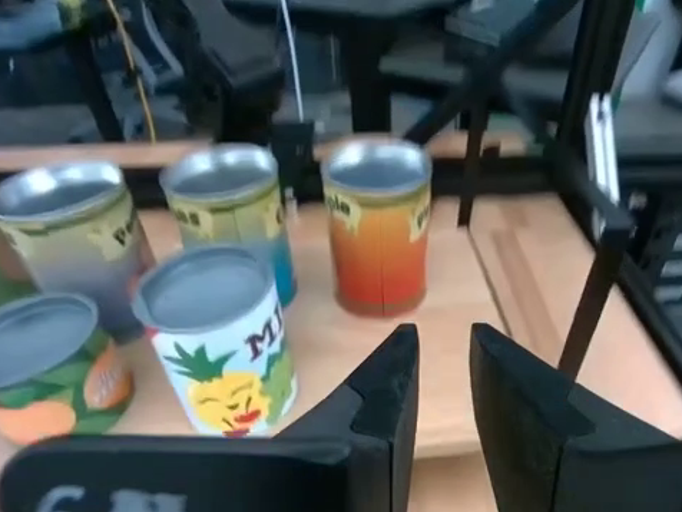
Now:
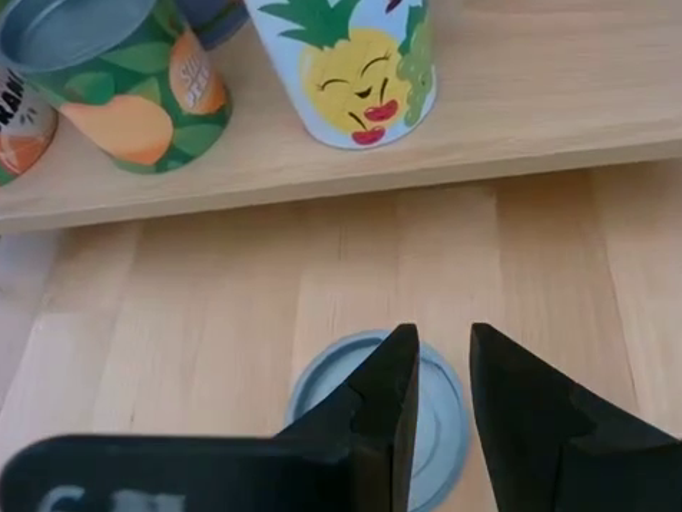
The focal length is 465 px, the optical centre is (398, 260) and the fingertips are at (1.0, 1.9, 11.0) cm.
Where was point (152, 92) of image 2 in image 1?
[66, 397]
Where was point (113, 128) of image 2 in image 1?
[22, 424]
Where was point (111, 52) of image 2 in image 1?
[41, 374]
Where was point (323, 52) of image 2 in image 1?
[202, 384]
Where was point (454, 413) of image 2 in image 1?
out of view
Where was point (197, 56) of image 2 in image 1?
[111, 364]
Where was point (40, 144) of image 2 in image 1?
out of view
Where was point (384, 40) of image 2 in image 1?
[248, 377]
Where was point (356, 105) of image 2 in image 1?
[227, 414]
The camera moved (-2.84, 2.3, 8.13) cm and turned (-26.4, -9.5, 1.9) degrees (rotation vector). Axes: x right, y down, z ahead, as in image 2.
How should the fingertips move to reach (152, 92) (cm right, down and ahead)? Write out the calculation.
In image 1: (66, 397)
Lens distortion: small
Corrected for the turn = (66, 397) rotated by (26.4, 9.5, -1.9) degrees = (179, 184)
Disparity in y = 184 − 92 = 92 px
Pixels from centre = 184 − 260 = -76 px
Depth = (focal length × move down − pixels from centre × move ahead) / disparity = (465 × 2.3 − (-76) × 8.13) / 92 = (1069.5 − (-617.88)) / 92 = 1687.38 / 92 = 18.3 cm
Right of the camera = (x − centre x) × depth / focal length = (152 − 398) × 18.3 / 465 = -9.7 cm
Down from the camera = (y − centre y) × depth / focal length = (92 − 260) × 18.3 / 465 = -6.6 cm
Offset = (right, down, depth) − fingertips = (-9.7, -6.6, 18.3) − (1.0, 1.9, 11.0) = (-10.7, -8.5, 7.3) cm
Between the fingers? no
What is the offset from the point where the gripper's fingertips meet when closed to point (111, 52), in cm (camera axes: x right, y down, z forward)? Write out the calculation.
In image 1: (41, 374)
Lens distortion: small
Corrected for the turn = (41, 374) rotated by (26.4, 9.5, -1.9) degrees = (153, 164)
Disparity in y = 164 − 52 = 112 px
Pixels from centre = 164 − 260 = -96 px
Depth = (focal length × move down − pixels from centre × move ahead) / disparity = (465 × 2.3 − (-96) × 8.13) / 112 = (1069.5 − (-780.48)) / 112 = 1849.98 / 112 = 16.5 cm
Right of the camera ≈ -10.3 cm
Down from the camera ≈ -7.5 cm
Offset = (right, down, depth) − fingertips = (-10.3, -7.5, 16.5) − (1.0, 1.9, 11.0) = (-11.3, -9.4, 5.5) cm
Between the fingers? no
